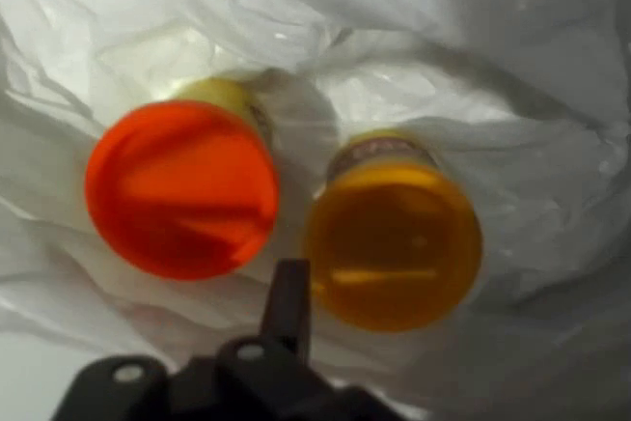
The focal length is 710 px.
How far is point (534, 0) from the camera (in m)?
0.20
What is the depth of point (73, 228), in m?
0.20
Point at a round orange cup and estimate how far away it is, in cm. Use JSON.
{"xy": [180, 175], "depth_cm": 18.2}
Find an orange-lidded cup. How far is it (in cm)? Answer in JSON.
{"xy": [395, 238], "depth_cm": 18.7}
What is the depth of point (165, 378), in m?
0.11
